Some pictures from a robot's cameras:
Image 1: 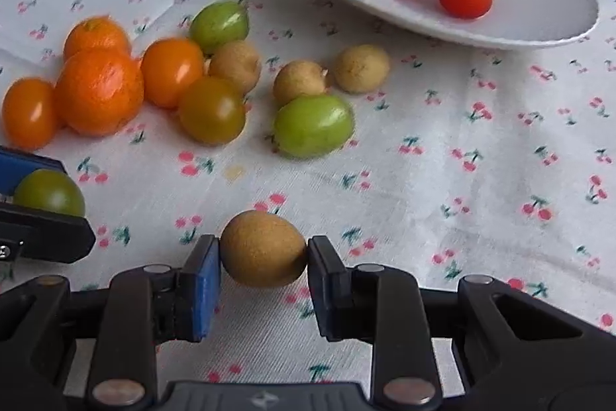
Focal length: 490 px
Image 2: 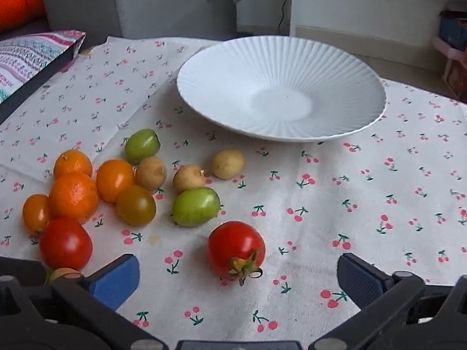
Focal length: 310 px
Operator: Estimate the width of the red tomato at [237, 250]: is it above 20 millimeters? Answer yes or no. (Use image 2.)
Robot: Yes
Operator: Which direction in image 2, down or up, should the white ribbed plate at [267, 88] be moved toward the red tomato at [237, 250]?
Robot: down
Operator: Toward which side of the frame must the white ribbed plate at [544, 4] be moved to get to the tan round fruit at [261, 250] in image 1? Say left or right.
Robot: left
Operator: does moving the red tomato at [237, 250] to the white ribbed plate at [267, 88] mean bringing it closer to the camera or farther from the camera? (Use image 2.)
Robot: farther
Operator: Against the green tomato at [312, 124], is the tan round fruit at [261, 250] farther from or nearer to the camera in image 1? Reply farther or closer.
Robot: closer
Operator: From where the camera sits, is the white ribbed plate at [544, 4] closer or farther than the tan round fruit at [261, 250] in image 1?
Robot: farther
